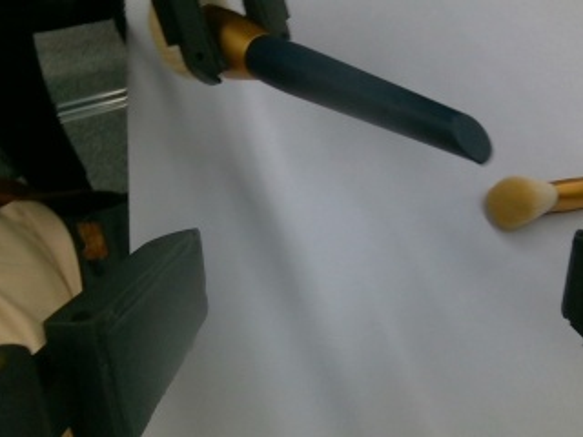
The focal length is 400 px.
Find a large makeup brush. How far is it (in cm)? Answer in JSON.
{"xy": [521, 197], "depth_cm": 21.7}
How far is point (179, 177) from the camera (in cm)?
25.6
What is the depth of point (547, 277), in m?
0.22
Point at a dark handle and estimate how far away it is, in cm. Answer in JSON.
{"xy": [308, 75], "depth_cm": 13.0}
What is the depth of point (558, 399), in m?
0.18
